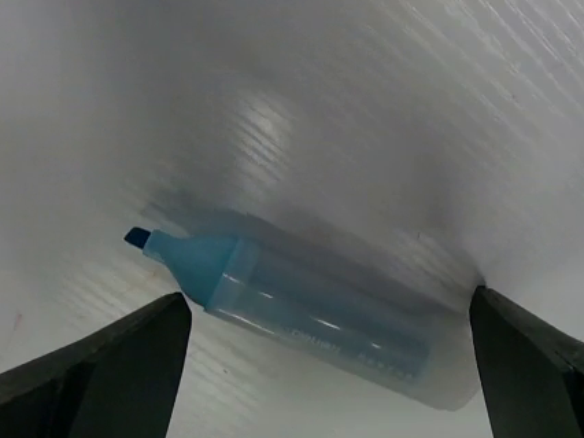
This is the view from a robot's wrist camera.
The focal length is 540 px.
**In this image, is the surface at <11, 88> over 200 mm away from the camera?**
no

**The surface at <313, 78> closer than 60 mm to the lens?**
no

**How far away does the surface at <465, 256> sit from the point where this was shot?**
around 144 mm

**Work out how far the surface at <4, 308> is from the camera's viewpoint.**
around 177 mm

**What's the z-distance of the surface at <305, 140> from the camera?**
around 132 mm

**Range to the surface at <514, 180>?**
around 130 mm

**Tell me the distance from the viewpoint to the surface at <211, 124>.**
around 133 mm

